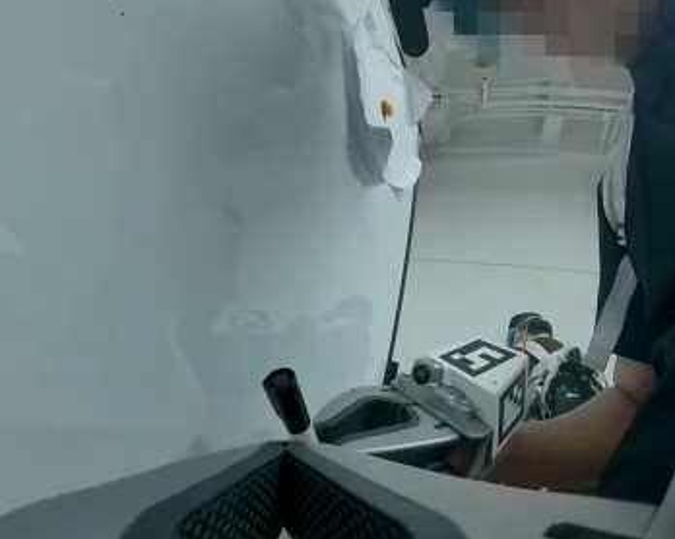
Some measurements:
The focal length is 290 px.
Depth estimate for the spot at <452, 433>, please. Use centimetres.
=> About 18.5 cm.
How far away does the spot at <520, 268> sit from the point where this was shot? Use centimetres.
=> 189.5 cm from the camera.
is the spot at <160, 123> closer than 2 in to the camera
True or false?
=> false
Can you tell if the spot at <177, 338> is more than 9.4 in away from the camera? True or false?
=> false
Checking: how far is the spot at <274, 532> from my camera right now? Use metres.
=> 0.078 m from the camera.
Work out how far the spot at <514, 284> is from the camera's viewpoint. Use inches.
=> Roughly 73.4 in from the viewpoint.
